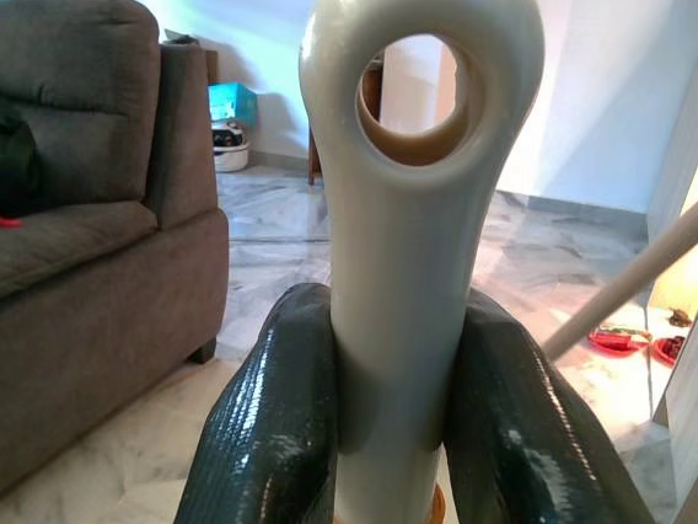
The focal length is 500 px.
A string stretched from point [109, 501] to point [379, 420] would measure 45 in.
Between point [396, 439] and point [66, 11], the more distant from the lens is point [66, 11].
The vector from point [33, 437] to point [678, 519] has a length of 48 in.
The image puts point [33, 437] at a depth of 36 in.
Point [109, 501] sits 39 in from the camera.
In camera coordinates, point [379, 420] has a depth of 3 in.
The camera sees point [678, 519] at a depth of 36 in.
